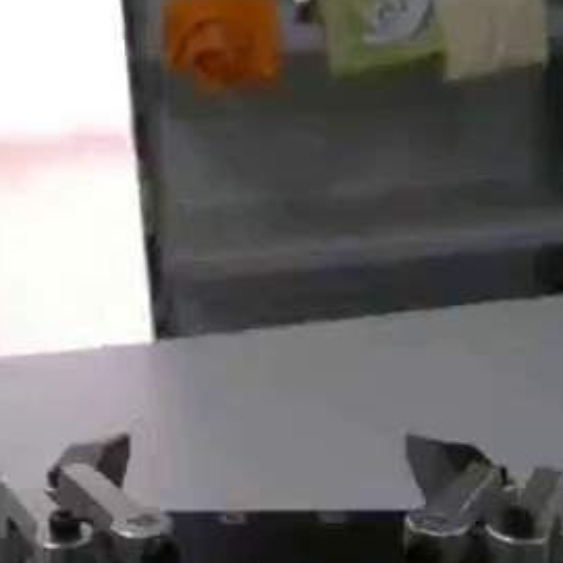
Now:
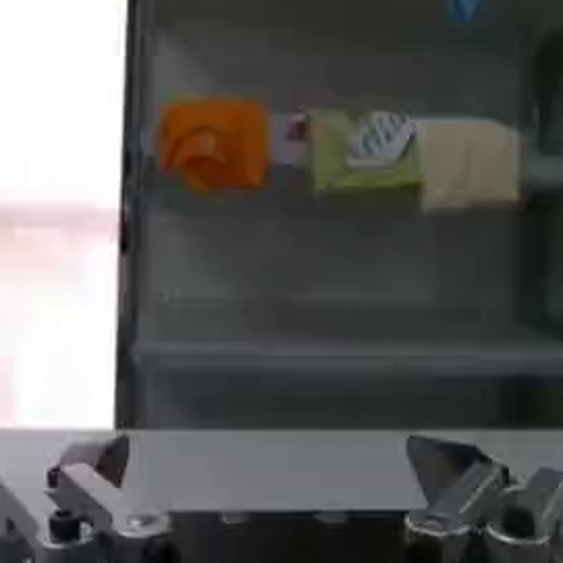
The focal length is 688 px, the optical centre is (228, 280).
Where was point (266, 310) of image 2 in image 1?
[291, 209]
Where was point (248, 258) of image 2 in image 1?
[265, 159]
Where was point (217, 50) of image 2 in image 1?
out of view
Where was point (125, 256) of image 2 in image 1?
[145, 174]
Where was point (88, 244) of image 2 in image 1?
[103, 169]
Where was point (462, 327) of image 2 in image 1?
[493, 203]
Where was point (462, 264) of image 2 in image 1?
[486, 139]
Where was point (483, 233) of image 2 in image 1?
[506, 103]
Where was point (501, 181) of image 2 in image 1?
[529, 41]
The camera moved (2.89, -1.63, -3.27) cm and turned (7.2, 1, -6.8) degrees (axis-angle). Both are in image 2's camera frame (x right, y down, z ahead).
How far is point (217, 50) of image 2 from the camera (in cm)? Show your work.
In image 1: out of view, so can't triangulate
Depth by eye ≈ 152.1 cm
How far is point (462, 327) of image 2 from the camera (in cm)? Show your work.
In image 1: (493, 203)
Lens distortion: small
Corrected for the turn = (493, 203) rotated by (-7.2, -1, 6.8) degrees = (481, 321)
Parallax in x = 481 − 462 = 19 px
Pixels from centre = 481 − 228 = 253 px
Depth = (focal length × move right − pixels from centre × move ahead) / parallax = (688 × 2.89 − 253 × (-3.27)) / 19 = (1988.32 − (-827.31)) / 19 = 2815.63 / 19 = 148.2 cm
